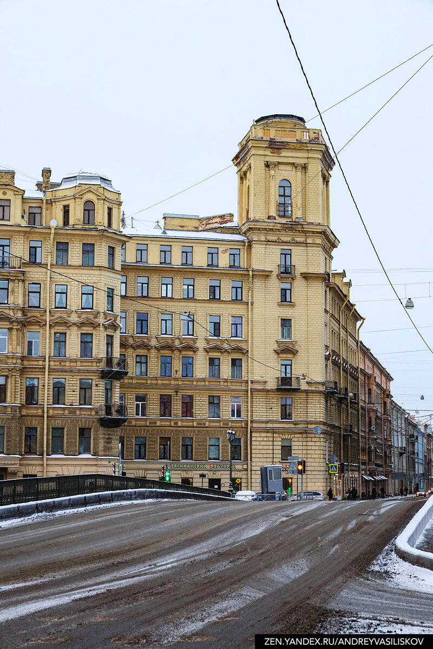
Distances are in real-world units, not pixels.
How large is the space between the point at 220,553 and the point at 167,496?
21772 mm

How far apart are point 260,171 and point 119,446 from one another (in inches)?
966

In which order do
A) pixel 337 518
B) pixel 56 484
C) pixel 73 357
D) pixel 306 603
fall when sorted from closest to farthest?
pixel 306 603 → pixel 337 518 → pixel 56 484 → pixel 73 357

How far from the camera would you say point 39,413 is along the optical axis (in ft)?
188

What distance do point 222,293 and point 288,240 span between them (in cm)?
668

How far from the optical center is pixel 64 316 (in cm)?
5847

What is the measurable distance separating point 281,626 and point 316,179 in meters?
59.4

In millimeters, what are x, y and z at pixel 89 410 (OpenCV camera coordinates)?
(-8589, 5842, 57750)

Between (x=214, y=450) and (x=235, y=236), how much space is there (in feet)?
55.8

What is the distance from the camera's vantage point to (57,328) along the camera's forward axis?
5841cm

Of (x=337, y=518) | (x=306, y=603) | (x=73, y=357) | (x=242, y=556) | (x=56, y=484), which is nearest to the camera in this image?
(x=306, y=603)

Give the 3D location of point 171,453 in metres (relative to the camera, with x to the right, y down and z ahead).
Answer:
(-3.37, 9.76, 64.50)

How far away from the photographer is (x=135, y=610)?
40.0 feet

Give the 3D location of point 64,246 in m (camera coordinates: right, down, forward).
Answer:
(-10.60, -5.44, 59.38)

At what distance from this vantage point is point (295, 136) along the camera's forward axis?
223 feet

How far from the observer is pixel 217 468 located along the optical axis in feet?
211

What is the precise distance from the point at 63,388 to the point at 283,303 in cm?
1879

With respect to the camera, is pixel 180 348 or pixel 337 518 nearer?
pixel 337 518

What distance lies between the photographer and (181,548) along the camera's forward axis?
19.3 m

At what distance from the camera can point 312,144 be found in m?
67.6

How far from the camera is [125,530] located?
23.1 m

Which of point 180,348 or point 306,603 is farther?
point 180,348

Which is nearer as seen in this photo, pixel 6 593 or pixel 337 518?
pixel 6 593
